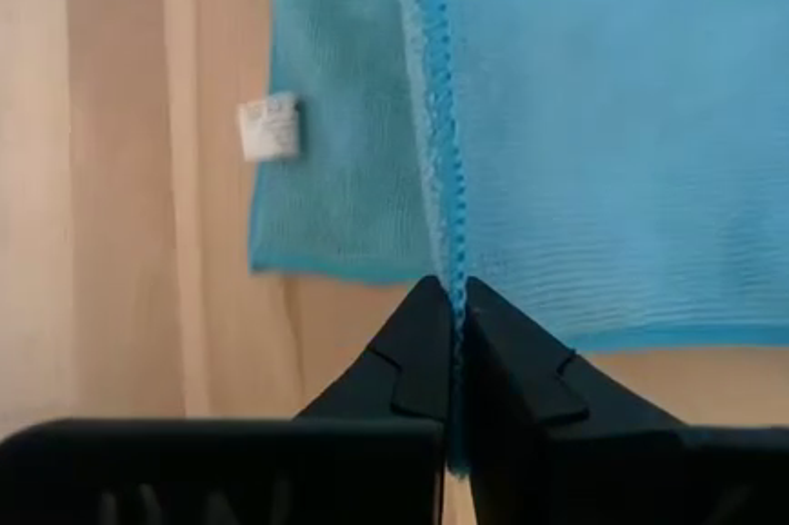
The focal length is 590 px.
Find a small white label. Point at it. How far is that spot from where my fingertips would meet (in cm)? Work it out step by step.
Where the fingertips would meet: at (452, 307), depth ~ 11.0 cm
Small white label: at (271, 129), depth ~ 20.0 cm
Ahead = object depth - fingertip depth = 20.0 - 11.0 = 9.0 cm
Right of the fingertips ~ -5.3 cm
Down from the fingertips ~ -4.4 cm
Distance = sqrt(ahead**2 + right**2 + down**2) = sqrt(9.0**2 + (-5.3)**2 + (-4.4)**2) = 11.3 cm
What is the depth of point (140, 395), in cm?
21.1
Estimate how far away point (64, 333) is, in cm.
22.3
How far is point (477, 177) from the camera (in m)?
0.166
